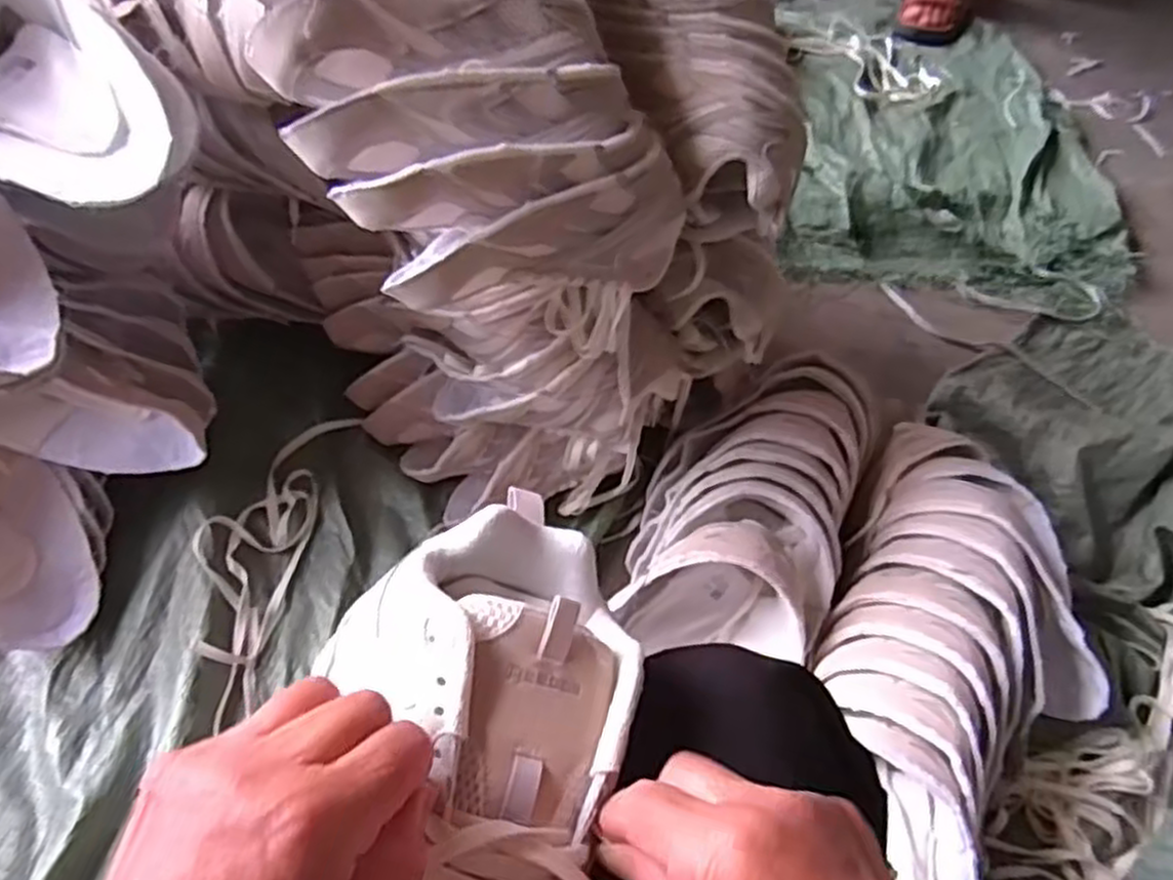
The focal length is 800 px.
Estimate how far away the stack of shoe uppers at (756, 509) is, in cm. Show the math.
Endpoints: (807, 354), (705, 643)
Real size: about 28.9 cm
Size in pixels = sqrt((807 - 705)^2 + (643 - 354)^2) = 306 px
Depth = focal length * real size / size in pixels = 800 * 28.9 / 306 = 75.6 cm
